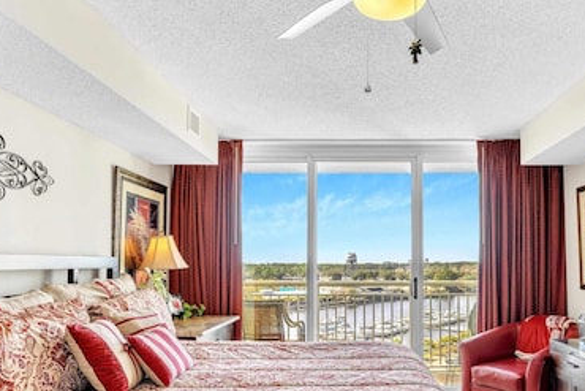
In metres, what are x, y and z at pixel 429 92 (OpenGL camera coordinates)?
(0.97, 0.72, -3.57)

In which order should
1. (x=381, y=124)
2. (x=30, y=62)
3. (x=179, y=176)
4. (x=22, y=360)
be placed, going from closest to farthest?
1. (x=22, y=360)
2. (x=30, y=62)
3. (x=381, y=124)
4. (x=179, y=176)

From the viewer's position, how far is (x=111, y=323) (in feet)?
8.05

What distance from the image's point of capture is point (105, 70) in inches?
111

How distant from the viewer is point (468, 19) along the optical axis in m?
2.58

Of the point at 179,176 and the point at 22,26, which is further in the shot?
the point at 179,176

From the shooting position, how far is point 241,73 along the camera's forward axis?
3424mm

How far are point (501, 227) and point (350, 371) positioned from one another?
2.86 meters

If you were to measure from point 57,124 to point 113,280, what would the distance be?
40.1 inches

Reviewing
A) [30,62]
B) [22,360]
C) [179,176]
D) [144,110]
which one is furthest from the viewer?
[179,176]

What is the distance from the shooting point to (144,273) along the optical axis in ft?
13.8

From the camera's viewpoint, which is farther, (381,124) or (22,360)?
(381,124)

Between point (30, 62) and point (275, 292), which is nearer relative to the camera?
point (30, 62)

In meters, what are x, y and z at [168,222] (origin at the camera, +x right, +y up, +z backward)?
(-1.18, -0.28, -5.09)

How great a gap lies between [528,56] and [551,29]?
33 centimetres

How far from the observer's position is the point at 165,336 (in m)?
2.61

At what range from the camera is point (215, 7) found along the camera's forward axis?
2608mm

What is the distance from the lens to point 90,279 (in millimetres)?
3709

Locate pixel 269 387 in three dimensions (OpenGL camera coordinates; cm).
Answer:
(-10, -86, -222)

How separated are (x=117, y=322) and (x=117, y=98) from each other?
4.08 ft

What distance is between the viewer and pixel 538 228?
15.1 feet

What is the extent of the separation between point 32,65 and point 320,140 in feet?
9.21

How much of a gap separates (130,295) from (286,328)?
7.89 feet
